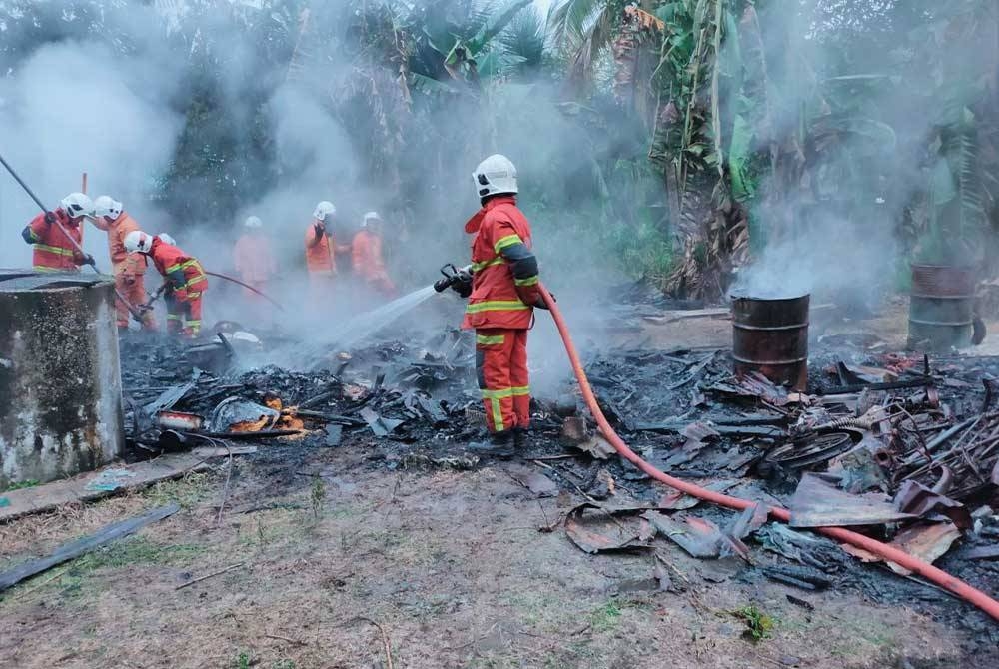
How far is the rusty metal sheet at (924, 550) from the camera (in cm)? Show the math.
Edges: (887, 565), (958, 528)
Actual size ~ 38.5 cm
Size in the image = sqrt((958 - 887)**2 + (565 - 528)**2) = 80 px
Focal length ~ 690 px
Depth = focal length * actual size / size in the image = 690 * 38.5 / 80 = 332.1 cm
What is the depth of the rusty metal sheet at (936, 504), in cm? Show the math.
Edges: (893, 498), (971, 523)
Actual size ~ 41.0 cm
Size in the image = sqrt((971 - 893)**2 + (523 - 498)**2) = 82 px
Depth = focal length * actual size / size in the image = 690 * 41.0 / 82 = 345.0 cm
